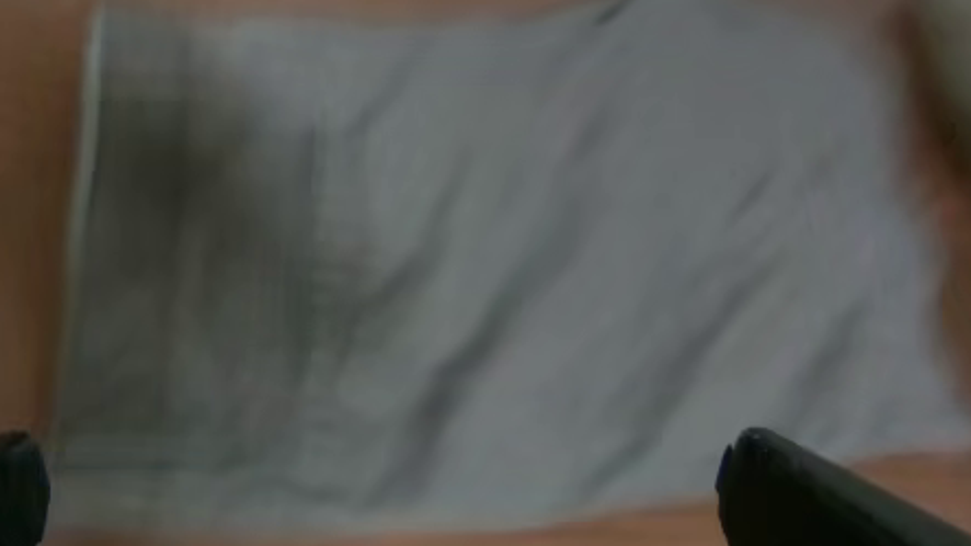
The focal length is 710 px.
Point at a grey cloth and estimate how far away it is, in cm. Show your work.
Position in the image: (492, 251)
Edges: (493, 18), (518, 524)
Apparent size = √((518 - 493)² + (524 - 18)²) = 507 px
Actual size ≈ 28.5 cm
Depth = focal length · actual size / apparent size = 710 · 28.5 / 507 = 39.9 cm
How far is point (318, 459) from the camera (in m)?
0.307
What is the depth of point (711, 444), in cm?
37.8
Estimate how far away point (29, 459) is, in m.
0.093
